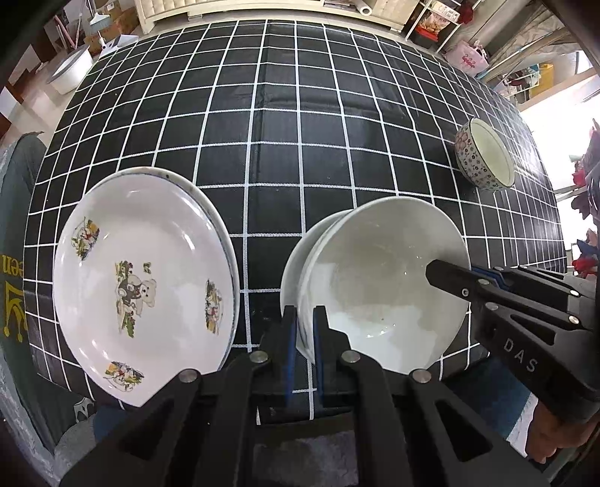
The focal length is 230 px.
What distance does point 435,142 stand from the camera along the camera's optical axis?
249mm

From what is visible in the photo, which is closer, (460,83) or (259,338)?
(259,338)

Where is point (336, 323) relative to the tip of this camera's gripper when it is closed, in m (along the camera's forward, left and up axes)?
(0.017, -0.022, -0.014)

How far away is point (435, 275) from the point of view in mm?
132

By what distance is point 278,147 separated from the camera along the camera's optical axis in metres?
0.209

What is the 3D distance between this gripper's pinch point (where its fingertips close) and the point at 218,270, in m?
0.062

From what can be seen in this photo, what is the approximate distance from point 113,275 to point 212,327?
0.335 ft

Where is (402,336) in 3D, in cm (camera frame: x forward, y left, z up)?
(14.6, -7.1, -6.1)

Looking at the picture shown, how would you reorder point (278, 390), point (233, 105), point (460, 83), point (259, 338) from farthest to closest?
1. point (460, 83)
2. point (233, 105)
3. point (259, 338)
4. point (278, 390)

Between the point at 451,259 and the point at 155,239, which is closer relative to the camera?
the point at 451,259

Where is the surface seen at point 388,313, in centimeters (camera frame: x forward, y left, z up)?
(15.2, -6.0, -4.5)

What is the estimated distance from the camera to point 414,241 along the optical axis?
140 mm

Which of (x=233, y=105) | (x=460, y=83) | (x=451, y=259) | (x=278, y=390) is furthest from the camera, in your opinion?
(x=460, y=83)

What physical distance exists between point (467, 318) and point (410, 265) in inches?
6.27

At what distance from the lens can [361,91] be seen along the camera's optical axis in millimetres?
241

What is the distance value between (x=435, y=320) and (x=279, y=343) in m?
0.112

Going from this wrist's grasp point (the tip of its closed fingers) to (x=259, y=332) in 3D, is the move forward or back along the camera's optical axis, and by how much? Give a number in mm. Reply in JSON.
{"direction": "forward", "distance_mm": 52}

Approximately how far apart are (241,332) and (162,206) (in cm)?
11.9

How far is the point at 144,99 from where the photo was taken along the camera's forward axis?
0.626 feet

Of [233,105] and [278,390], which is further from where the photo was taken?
[233,105]

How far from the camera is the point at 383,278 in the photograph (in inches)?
5.99

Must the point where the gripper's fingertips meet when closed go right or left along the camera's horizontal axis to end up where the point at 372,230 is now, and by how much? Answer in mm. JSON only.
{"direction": "right", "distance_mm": 44}

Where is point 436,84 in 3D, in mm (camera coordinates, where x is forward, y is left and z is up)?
(281, -240, 301)

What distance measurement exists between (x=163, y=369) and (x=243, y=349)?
74 millimetres

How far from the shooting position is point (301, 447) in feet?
0.559

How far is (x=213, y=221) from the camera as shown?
0.453 ft

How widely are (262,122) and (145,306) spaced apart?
20.6 centimetres
